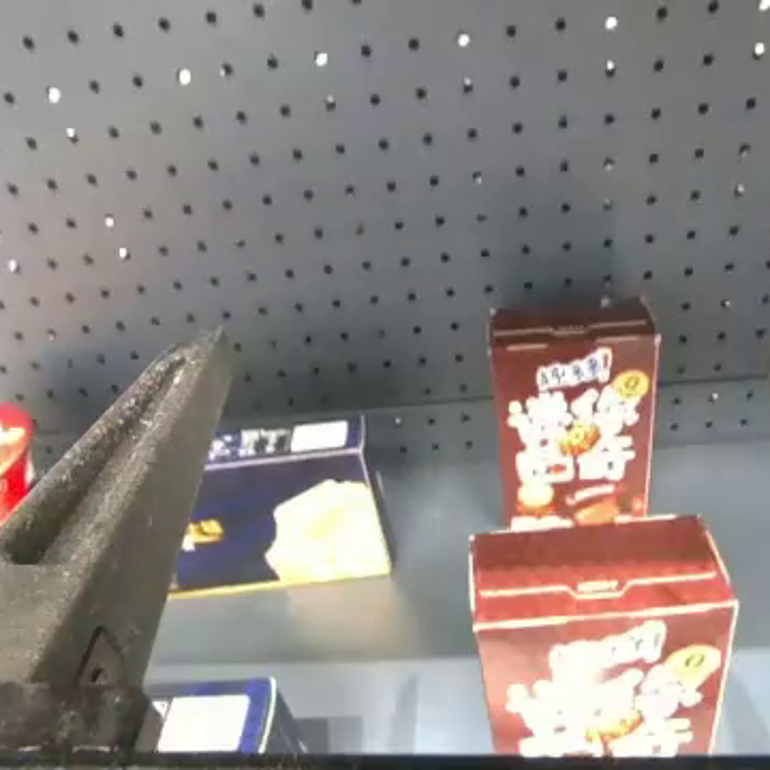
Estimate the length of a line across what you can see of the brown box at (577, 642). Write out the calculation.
Actual size ≈ 8.7 cm
Endpoints: (479, 651), (735, 630)
Apparent size = √((735 - 479)² + (651 - 630)²) = 257 px
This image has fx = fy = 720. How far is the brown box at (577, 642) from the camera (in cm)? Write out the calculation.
Distance = focal length × actual size / apparent size = 720 × 8.7 / 257 = 24.4 cm
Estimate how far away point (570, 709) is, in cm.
26.5
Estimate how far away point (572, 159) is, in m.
0.39
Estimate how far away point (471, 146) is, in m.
0.39
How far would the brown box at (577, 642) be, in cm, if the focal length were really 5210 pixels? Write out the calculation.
Distance = focal length × actual size / apparent size = 5210 × 8.7 / 257 = 176.4 cm
